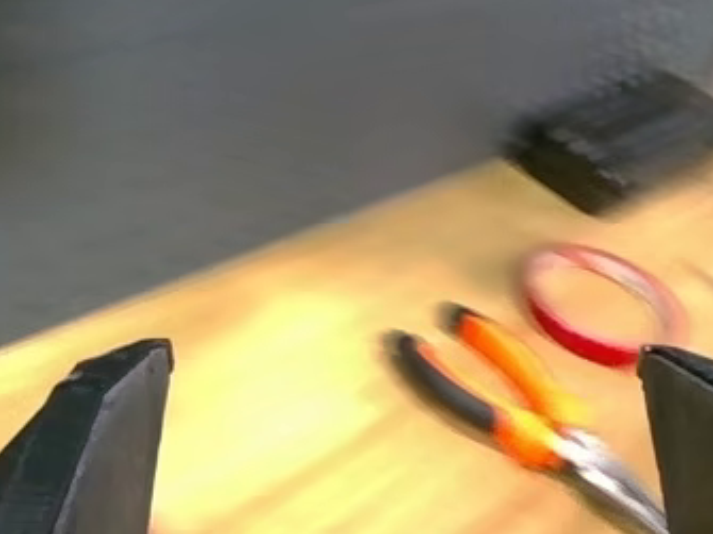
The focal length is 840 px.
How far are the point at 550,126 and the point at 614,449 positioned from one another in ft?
0.79

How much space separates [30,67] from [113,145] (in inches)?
1.94

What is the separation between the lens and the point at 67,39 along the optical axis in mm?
288

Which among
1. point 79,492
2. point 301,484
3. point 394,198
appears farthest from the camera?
point 394,198

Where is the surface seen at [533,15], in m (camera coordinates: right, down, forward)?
(0.100, -0.143, 0.492)

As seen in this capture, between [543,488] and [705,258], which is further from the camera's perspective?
[705,258]

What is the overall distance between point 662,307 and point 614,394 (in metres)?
0.09

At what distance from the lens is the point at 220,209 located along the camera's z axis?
1.278ft

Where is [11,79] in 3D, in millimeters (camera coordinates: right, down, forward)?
(-115, -62, 282)

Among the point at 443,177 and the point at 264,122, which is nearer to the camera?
the point at 264,122

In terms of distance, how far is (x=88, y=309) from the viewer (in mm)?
366

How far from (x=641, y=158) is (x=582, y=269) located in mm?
106

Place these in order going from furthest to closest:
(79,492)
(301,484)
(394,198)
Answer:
(394,198), (301,484), (79,492)

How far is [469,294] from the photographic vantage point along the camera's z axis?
0.44 meters

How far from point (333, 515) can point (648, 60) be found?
1.568 feet

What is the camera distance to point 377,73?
1.368 feet

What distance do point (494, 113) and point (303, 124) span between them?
0.17 metres

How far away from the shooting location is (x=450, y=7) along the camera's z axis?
430 mm

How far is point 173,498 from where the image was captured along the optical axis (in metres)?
0.31

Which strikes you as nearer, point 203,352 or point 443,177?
point 203,352

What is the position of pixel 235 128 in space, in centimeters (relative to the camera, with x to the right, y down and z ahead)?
(-5.3, -6.0, 36.8)

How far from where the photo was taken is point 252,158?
38.5cm

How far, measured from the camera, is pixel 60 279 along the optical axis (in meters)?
0.34
